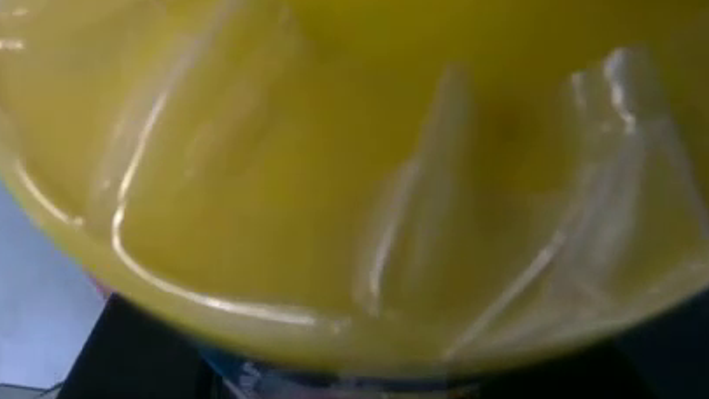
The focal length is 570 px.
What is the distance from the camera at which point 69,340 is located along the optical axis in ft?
3.925

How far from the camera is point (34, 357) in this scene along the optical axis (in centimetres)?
119.5

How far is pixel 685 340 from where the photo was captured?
1.130ft

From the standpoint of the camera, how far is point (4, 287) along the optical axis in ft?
4.008

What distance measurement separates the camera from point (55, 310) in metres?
1.210

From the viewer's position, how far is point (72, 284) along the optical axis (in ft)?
3.990
